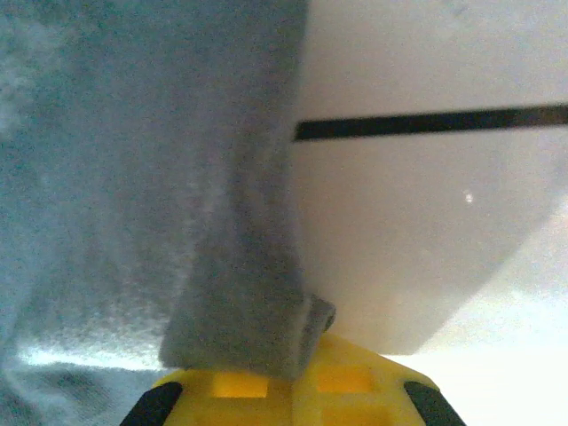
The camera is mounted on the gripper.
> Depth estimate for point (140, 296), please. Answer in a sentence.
The camera sees point (140, 296) at a depth of 3.2 in.
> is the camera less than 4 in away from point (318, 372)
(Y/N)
Y
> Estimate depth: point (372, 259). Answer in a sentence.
Measured from the camera, point (372, 259) is 3.1 in away.
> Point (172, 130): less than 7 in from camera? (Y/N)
Y
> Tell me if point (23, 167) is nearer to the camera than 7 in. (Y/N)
Y
